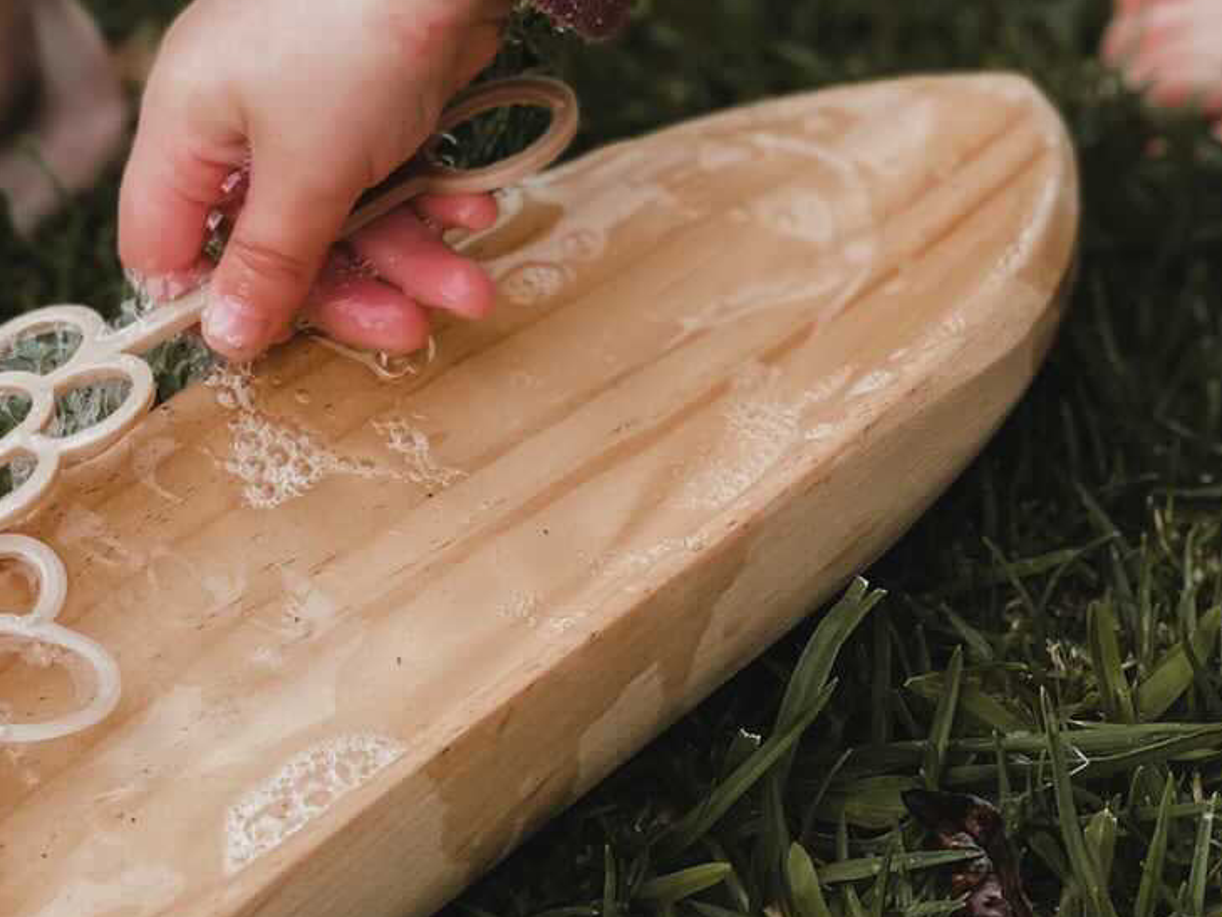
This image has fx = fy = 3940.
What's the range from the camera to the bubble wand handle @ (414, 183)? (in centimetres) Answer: 77.5 cm.
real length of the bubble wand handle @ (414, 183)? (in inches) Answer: 4.0 in.
